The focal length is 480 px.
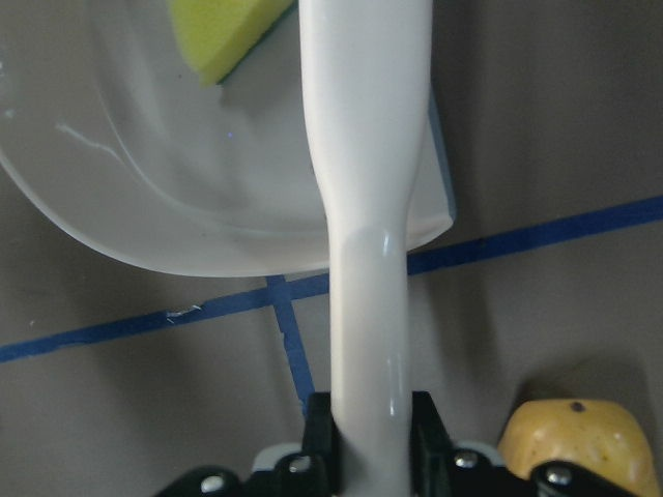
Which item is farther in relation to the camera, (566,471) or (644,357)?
(644,357)

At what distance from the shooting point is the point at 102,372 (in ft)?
0.899

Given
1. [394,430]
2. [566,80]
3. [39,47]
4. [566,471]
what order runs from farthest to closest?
[39,47] > [566,80] > [394,430] > [566,471]

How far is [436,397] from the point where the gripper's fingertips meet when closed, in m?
0.083

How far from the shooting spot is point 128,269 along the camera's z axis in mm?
259

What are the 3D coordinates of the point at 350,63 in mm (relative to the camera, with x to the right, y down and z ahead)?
(5, -55, 142)

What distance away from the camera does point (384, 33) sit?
14.3 centimetres

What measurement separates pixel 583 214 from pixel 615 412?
80 millimetres

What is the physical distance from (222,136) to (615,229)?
17.9cm

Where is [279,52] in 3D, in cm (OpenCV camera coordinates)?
(-2.4, -8.9, 21.5)

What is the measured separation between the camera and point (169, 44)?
0.741ft

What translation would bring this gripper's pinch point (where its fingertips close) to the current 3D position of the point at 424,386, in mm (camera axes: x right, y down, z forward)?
(32, 9, 73)

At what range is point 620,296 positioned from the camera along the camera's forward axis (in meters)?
0.206

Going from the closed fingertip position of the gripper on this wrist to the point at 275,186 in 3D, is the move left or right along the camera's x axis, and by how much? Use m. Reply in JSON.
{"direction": "left", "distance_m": 0.039}

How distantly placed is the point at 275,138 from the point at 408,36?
0.304ft

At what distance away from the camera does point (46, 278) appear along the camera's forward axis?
0.272 meters

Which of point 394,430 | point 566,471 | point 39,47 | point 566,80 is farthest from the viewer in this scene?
point 39,47

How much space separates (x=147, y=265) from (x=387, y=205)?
12.1 centimetres

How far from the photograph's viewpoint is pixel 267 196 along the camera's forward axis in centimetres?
22.8

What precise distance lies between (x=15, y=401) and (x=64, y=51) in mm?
210

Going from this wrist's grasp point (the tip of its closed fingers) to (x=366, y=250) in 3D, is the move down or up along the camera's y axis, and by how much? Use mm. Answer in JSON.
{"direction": "up", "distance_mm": 58}

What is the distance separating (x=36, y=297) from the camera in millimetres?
276

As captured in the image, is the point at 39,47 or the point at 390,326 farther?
the point at 39,47

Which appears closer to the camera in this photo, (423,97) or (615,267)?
(423,97)

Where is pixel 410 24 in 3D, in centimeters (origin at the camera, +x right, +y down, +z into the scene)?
(2.3, -6.8, 14.5)

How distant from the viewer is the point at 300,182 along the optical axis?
22.3 centimetres

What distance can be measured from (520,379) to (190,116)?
0.198m
